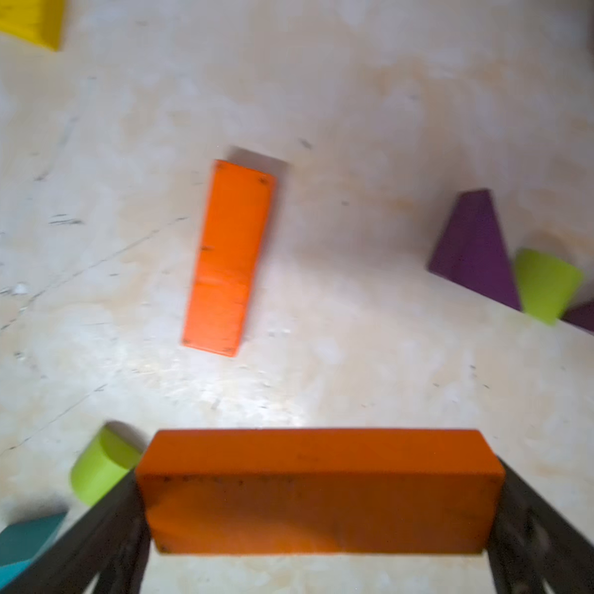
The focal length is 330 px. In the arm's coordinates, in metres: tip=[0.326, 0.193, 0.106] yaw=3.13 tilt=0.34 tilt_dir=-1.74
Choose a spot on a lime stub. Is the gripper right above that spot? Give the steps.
Lime stub: pixel (548, 285)
Where the gripper would land: (304, 484)
Offset right in the picture ≈ 0.131 m
Offset up in the picture ≈ 0.044 m
Picture right, in the arm's axes = (cos(yaw), sin(yaw)) = (cos(3.13), sin(3.13)) = (-1.000, 0.012)
Picture up, in the arm's axes = (-sin(yaw), cos(yaw)) = (-0.012, -1.000)
Move = offset right × picture right + offset up × picture up = 0.131 × (-1.000, 0.012) + 0.044 × (-0.012, -1.000) = (-0.132, -0.042) m
Target = tip + move = (0.326, 0.193) + (-0.132, -0.042) = (0.194, 0.151) m
Length of the move = √((-0.132)² + (-0.042)²) = 0.139 m
Lined up (within 0.02 m)? 0.139 ≥ 0.02, so no
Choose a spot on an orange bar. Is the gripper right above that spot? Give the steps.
Orange bar: pixel (315, 508)
Where the gripper would land: (304, 484)
Offset right in the picture ≈ 0.002 m
Offset up in the picture ≈ 0.002 m
Picture right, in the arm's axes = (cos(yaw), sin(yaw)) = (cos(3.13), sin(3.13)) = (-1.000, 0.012)
Picture up, in the arm's axes = (-sin(yaw), cos(yaw)) = (-0.012, -1.000)
Move = offset right × picture right + offset up × picture up = 0.002 × (-1.000, 0.012) + 0.002 × (-0.012, -1.000) = (-0.002, -0.002) m
Target = tip + move = (0.326, 0.193) + (-0.002, -0.002) = (0.324, 0.191) m
Length of the move = √((-0.002)² + (-0.002)²) = 0.003 m
Lined up (within 0.02 m)? 0.003 < 0.02, so yes
